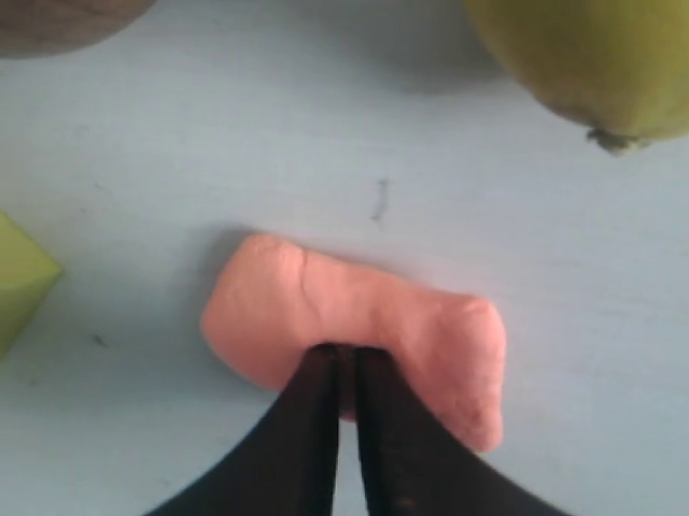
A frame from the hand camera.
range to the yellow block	13.4 centimeters
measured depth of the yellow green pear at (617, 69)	6.4 centimeters
